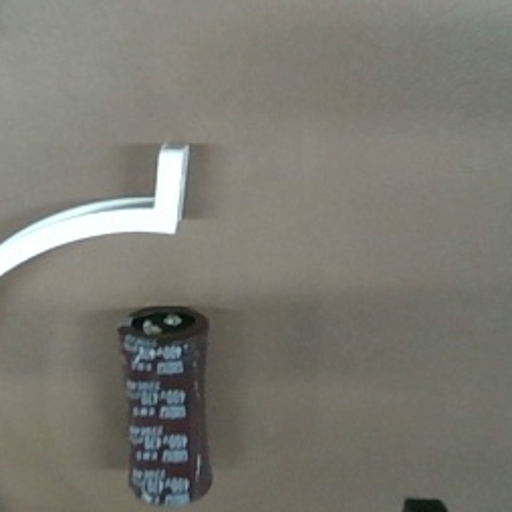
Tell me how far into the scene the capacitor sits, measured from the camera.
25.2cm
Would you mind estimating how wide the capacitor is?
2.5cm
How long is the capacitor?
6.6cm
